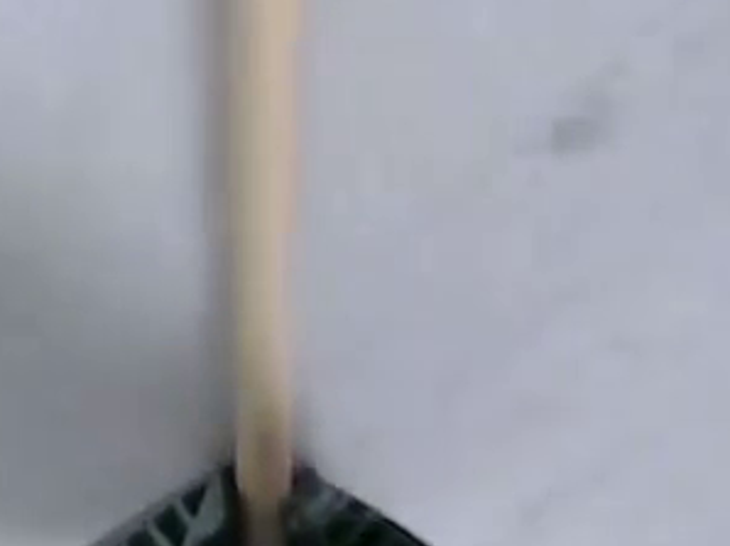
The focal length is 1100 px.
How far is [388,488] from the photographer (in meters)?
0.130

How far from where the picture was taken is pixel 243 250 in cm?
11.2

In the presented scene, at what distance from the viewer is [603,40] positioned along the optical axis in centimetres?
10.4

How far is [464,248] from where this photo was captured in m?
0.114

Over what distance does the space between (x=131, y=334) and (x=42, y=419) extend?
0.58 inches

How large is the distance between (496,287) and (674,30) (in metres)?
0.031

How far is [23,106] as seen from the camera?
4.03 inches

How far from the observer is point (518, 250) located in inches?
4.52

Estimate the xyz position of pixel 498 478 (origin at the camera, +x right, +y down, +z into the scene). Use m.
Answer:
(0.016, 0.024, 0.130)

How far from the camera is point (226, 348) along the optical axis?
118mm

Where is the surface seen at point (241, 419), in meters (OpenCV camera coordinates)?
(-0.014, 0.016, 0.123)

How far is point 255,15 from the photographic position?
0.101 m

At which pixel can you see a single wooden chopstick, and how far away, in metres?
(260, 89), 0.104 metres

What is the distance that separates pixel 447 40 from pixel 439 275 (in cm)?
2.5
